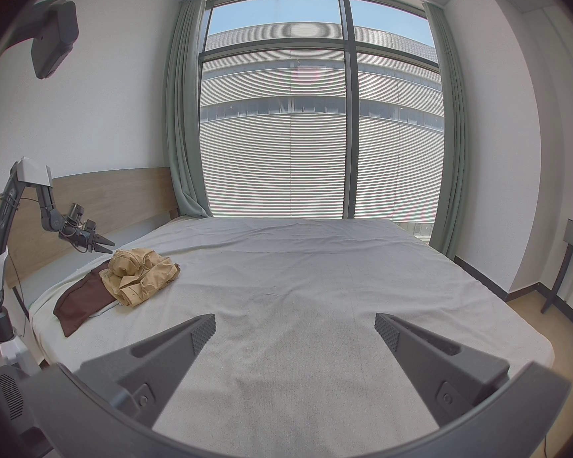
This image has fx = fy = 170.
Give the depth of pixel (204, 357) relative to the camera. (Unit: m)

That's 0.309 m.

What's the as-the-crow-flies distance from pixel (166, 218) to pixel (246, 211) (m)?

My estimate is 0.743 m.

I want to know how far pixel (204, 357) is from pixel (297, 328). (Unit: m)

Around 0.230 m, point to point.

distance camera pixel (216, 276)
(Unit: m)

Looks like 0.620 m.

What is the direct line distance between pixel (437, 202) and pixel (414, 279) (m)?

That's roughly 1.326 m.

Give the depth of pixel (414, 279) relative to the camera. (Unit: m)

0.538 m from the camera.

